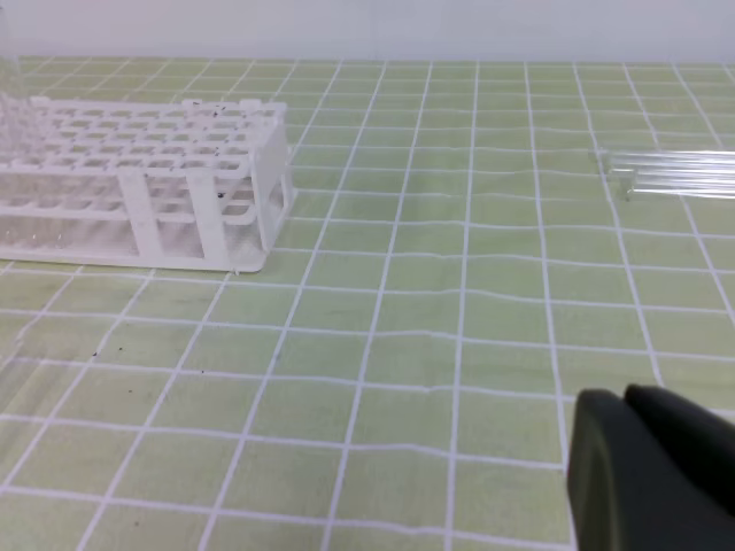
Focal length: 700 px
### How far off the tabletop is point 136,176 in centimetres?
approx. 6.2 cm

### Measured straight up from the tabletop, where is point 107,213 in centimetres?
approx. 3.5 cm

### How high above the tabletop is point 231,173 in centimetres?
approx. 6.4 cm

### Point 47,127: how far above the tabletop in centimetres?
approx. 6.6 cm

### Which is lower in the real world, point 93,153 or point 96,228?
point 96,228

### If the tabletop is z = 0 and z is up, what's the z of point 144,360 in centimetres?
approx. 0.0 cm

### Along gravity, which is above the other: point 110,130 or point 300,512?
point 110,130

